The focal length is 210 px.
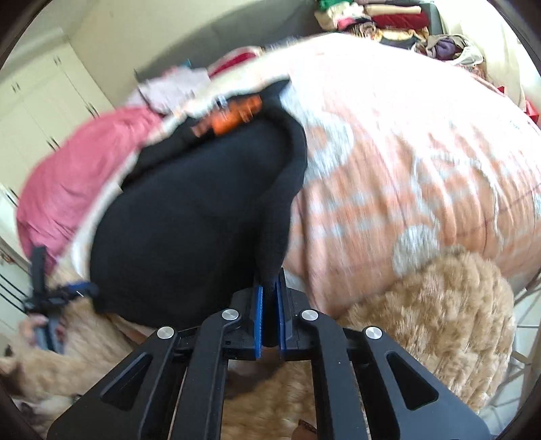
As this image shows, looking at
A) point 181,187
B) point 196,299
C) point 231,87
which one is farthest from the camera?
point 231,87

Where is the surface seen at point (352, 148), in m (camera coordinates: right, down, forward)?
(0.074, -0.065, 0.164)

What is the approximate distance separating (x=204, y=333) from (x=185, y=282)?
12.6 centimetres

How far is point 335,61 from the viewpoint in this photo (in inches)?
15.03

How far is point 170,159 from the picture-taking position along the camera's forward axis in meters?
0.297

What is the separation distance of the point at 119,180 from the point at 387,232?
0.643m

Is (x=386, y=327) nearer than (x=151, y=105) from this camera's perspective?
Yes

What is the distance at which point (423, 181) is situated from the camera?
124 mm

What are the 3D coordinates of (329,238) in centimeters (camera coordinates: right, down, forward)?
(4.3, 1.1, 14.3)

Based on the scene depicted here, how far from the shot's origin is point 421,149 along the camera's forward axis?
0.133 meters

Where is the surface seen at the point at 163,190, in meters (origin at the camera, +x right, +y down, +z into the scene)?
(-0.139, -0.043, 0.249)

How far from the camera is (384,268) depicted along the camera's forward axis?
0.125 metres

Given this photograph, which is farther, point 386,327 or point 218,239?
point 218,239

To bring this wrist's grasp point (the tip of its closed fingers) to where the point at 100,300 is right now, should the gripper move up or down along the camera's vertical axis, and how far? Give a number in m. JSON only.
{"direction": "down", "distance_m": 0.091}

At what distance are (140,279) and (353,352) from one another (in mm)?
224

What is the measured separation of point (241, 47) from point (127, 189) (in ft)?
6.599

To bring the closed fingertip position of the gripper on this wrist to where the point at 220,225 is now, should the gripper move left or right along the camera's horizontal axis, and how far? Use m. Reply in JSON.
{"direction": "left", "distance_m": 0.043}

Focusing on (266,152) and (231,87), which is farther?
(231,87)

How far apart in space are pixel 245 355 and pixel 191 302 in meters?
0.127

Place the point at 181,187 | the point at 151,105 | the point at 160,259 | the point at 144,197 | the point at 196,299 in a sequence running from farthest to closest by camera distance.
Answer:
the point at 151,105
the point at 144,197
the point at 181,187
the point at 160,259
the point at 196,299

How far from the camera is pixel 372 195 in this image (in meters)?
0.140

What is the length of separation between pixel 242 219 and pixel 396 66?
1.311 feet

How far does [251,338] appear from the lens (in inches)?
2.58

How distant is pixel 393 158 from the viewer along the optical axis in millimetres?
142

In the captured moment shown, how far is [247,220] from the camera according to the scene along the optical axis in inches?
6.20

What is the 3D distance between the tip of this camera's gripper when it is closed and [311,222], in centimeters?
5.3

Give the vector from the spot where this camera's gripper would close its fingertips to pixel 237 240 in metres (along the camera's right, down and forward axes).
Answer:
(-0.025, -0.023, 0.028)
